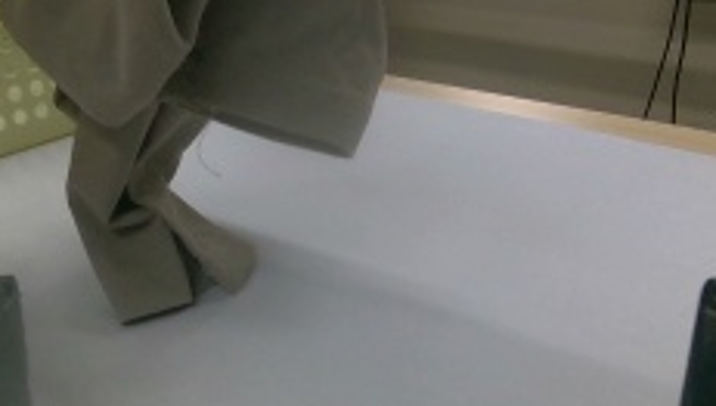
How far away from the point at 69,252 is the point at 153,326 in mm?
79

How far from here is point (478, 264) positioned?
29.3 centimetres

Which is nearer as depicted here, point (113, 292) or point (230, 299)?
point (113, 292)

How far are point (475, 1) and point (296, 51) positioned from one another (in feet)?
4.78

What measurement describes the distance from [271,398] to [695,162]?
281mm

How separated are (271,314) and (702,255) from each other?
184mm

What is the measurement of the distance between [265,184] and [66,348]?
155 mm

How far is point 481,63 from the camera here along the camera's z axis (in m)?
1.63

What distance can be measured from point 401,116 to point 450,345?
0.24 metres

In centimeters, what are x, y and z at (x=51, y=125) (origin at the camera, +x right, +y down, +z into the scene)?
(-20.1, -5.1, 42.7)

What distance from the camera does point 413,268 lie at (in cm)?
28.9

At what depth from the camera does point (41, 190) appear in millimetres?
363

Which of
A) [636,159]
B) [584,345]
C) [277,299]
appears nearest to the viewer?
[584,345]

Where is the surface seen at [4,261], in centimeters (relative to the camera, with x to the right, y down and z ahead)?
(-16.4, 2.7, 29.5)

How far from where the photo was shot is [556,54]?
1526 mm

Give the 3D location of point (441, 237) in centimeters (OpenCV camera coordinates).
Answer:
(3.7, 1.6, 31.5)

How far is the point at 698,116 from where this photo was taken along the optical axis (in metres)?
1.42

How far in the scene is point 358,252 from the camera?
302mm

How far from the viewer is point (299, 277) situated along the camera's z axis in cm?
28.4

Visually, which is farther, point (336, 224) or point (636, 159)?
point (636, 159)

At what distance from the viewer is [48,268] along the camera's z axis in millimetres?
290

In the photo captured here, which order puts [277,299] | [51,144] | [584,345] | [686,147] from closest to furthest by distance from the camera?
[584,345], [277,299], [51,144], [686,147]

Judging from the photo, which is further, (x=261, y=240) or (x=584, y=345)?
(x=261, y=240)
